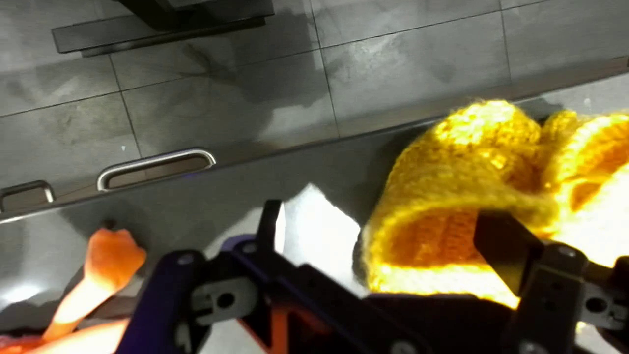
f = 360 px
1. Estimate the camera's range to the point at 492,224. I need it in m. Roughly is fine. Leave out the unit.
0.15
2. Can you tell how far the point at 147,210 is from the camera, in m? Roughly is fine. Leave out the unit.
0.22
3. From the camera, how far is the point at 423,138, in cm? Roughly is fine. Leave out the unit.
20
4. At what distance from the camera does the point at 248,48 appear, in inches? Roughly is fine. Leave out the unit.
42
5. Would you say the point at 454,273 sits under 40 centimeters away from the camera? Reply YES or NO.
YES
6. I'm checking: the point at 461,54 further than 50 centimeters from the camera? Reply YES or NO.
YES
